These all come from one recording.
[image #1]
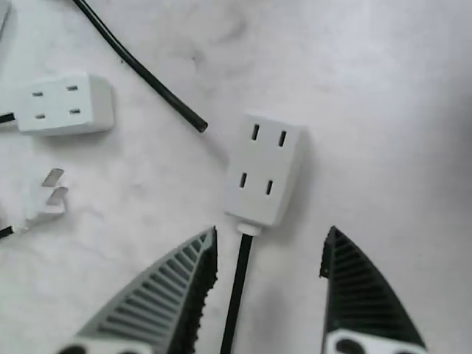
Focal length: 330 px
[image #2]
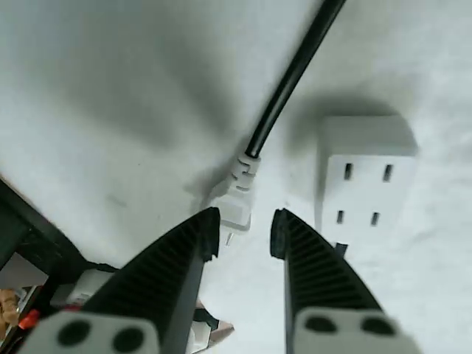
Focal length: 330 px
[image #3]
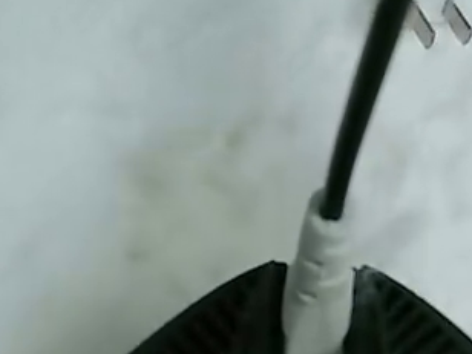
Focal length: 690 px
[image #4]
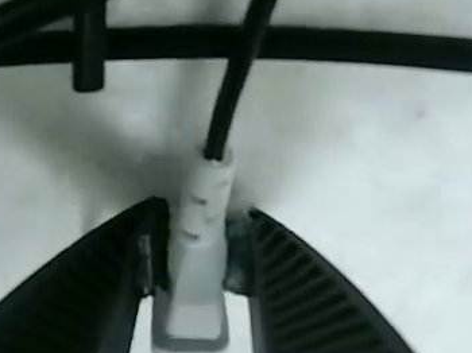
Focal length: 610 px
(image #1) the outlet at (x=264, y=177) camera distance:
0.143 m
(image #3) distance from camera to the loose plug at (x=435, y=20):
0.215 m
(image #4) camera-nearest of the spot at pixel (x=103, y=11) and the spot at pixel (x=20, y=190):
The spot at pixel (x=103, y=11)
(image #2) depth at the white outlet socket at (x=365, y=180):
0.124 m
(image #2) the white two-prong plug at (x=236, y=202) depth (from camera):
0.154 m
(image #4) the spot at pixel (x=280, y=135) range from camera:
0.118 m
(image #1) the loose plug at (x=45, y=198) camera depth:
0.169 m
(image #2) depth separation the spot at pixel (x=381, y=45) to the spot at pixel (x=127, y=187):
0.057 m
